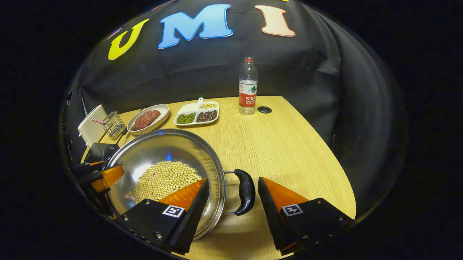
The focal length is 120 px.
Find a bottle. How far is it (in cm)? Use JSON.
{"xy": [248, 71], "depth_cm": 30.8}
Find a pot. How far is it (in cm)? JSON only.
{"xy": [164, 144], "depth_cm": 24.0}
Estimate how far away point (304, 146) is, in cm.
26.0
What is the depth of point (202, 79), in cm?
46.4
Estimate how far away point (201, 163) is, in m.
0.208
